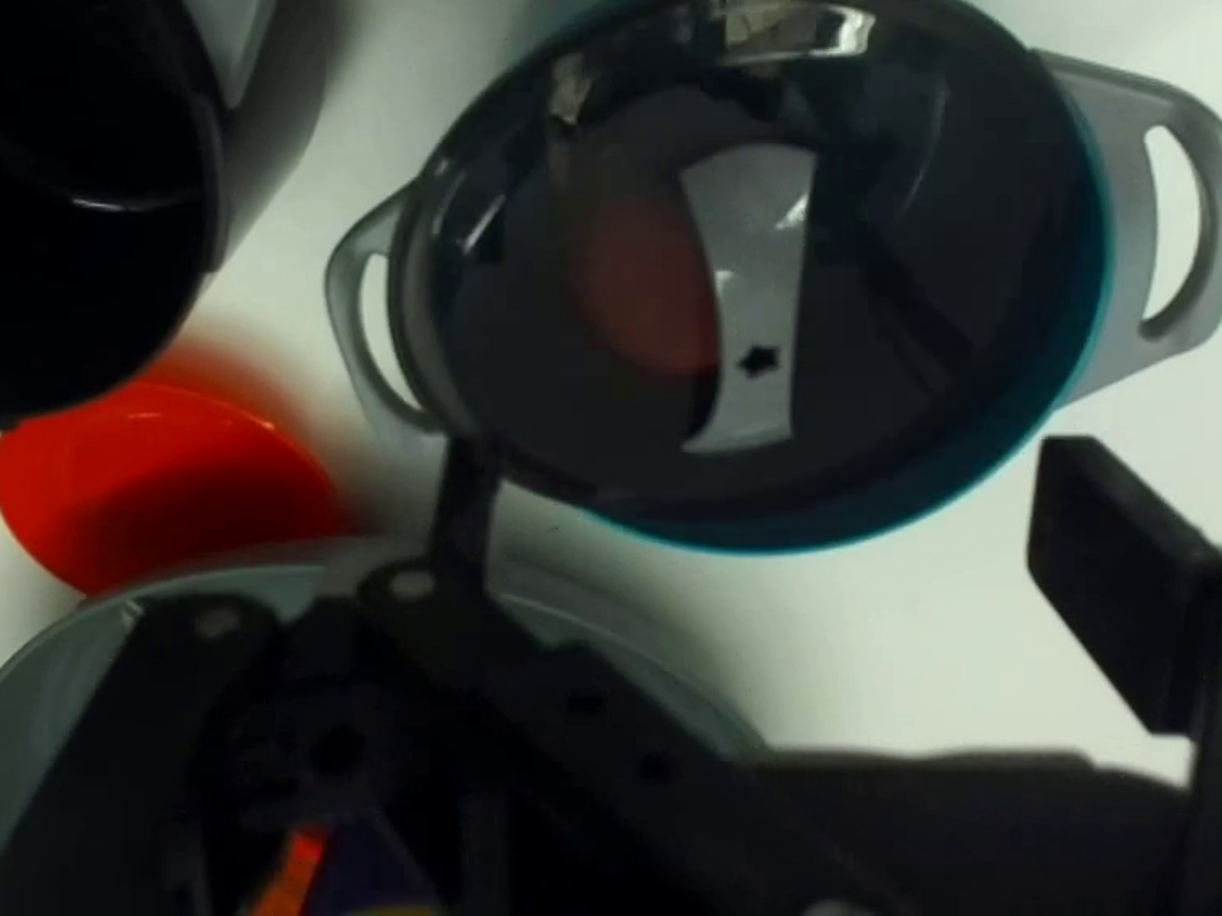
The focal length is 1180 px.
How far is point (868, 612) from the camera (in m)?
0.342
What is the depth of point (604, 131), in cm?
18.4
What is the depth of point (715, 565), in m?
0.338
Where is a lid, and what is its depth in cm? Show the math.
Location: (751, 261)
Edges: (402, 250), (1102, 238)
Size in the image = √((1102 − 402)² + (250 − 238)²) = 700 px
Actual size ≈ 11.4 cm
Depth = focal length × actual size / size in the image = 1180 × 11.4 / 700 = 19.2 cm
